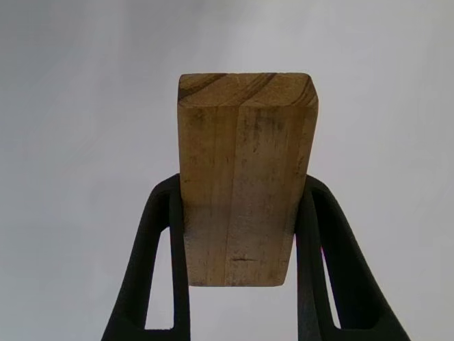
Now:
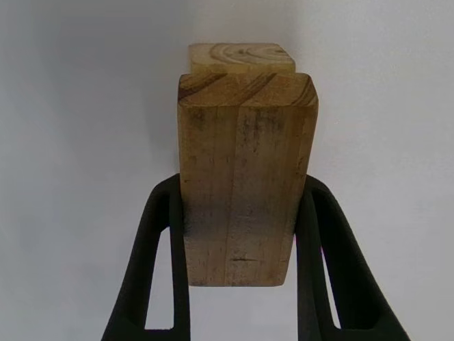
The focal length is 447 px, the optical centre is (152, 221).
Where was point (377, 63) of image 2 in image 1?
out of view
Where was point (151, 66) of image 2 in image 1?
out of view
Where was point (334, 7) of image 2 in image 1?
out of view
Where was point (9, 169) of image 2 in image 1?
out of view
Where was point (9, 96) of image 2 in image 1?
out of view
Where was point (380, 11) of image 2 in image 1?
out of view
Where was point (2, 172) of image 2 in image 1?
out of view
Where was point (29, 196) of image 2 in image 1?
out of view
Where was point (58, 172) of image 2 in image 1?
out of view
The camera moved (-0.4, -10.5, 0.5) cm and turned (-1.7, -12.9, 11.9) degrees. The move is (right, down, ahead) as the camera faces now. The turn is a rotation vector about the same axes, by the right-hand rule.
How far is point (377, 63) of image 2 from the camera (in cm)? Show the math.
Match in image 1: out of view, so can't triangulate
Depth by eye ≈ 15.2 cm
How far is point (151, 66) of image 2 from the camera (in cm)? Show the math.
Match in image 1: out of view, so can't triangulate
Depth by eye ≈ 15.7 cm
